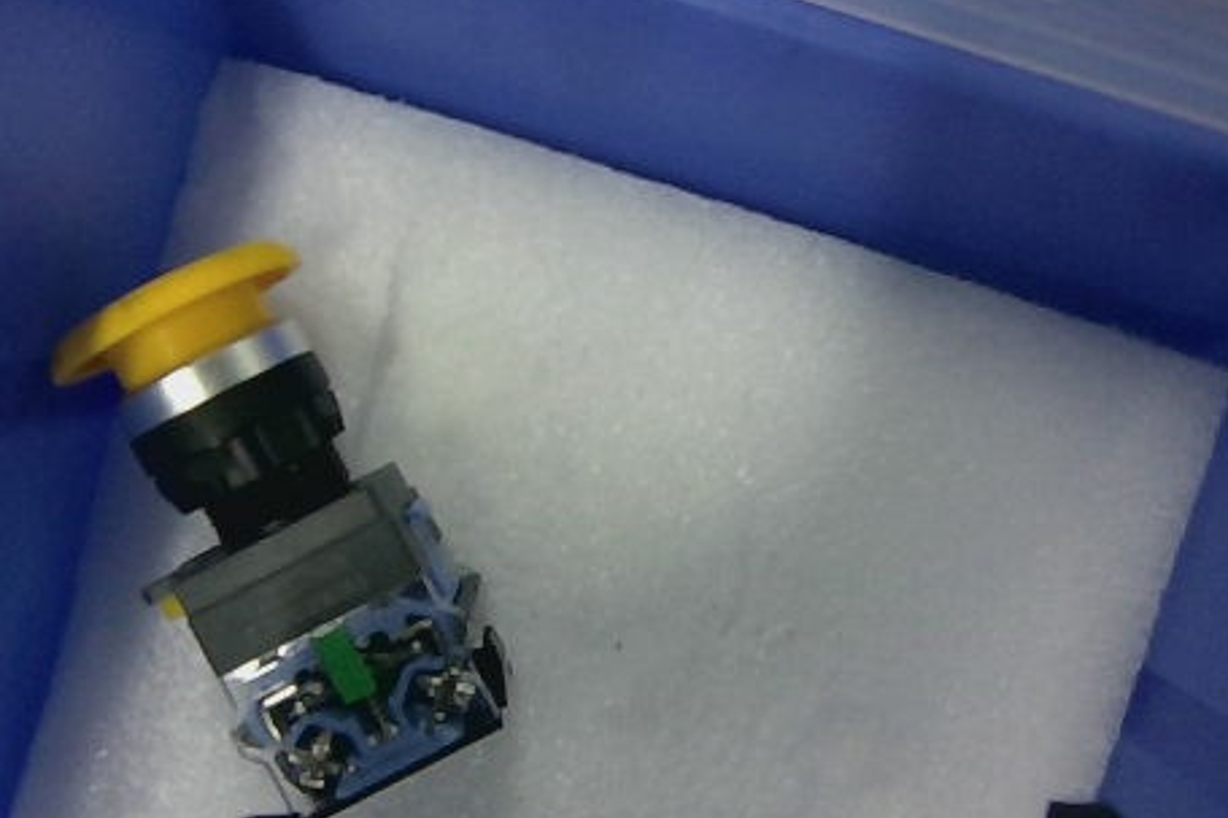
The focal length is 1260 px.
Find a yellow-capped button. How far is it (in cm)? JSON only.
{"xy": [203, 306], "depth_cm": 18.7}
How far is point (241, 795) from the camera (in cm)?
22.5
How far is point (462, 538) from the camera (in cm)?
22.5
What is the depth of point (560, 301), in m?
0.223
